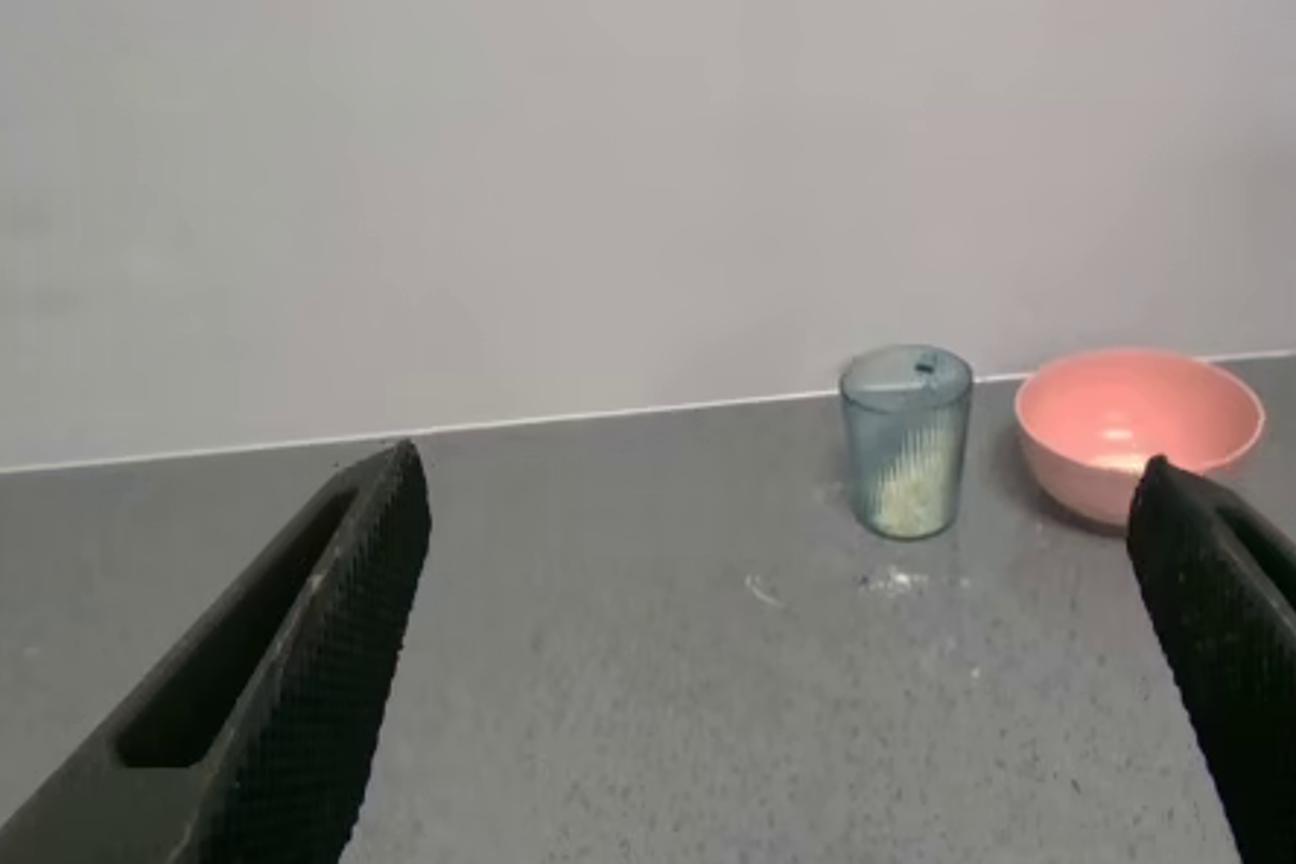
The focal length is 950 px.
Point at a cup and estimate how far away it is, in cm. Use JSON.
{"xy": [906, 442], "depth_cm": 59.4}
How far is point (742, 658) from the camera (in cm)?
58.3
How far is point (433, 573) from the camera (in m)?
0.695
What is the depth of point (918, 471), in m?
0.608
